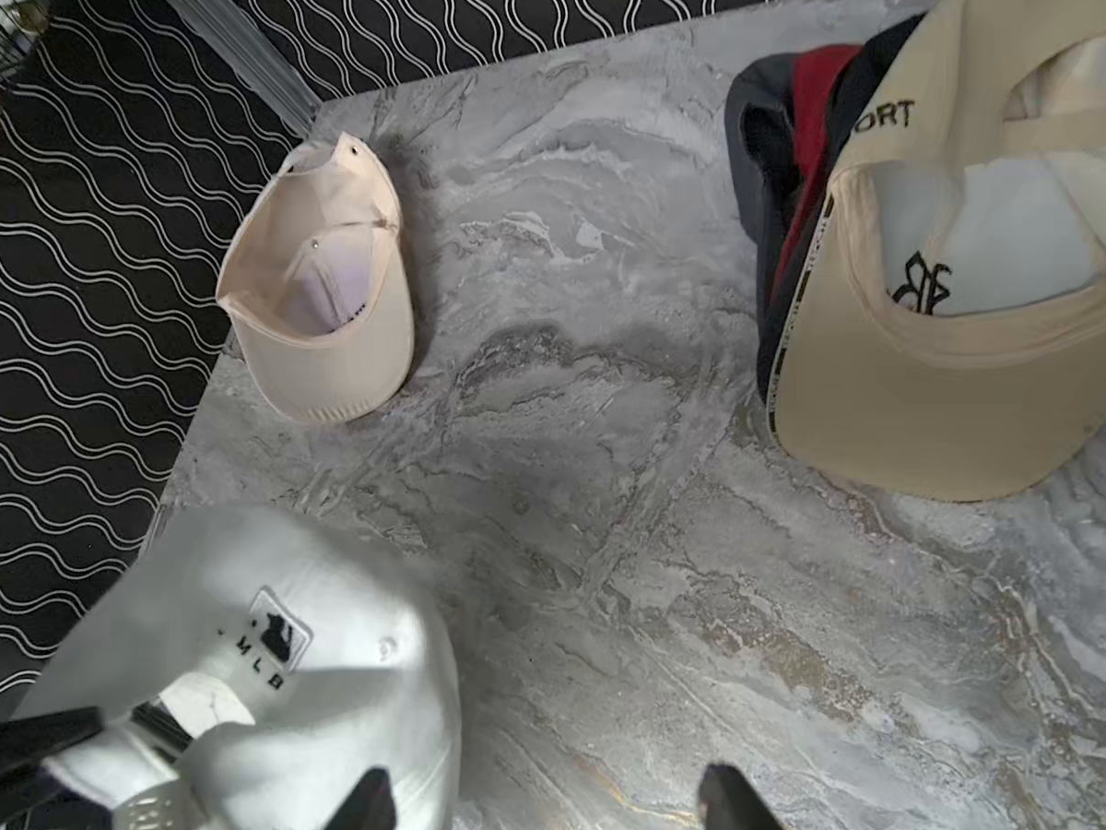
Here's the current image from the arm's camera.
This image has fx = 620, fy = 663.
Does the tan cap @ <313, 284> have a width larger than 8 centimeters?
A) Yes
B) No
A)
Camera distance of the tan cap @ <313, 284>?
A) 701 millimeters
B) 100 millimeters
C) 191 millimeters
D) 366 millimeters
A)
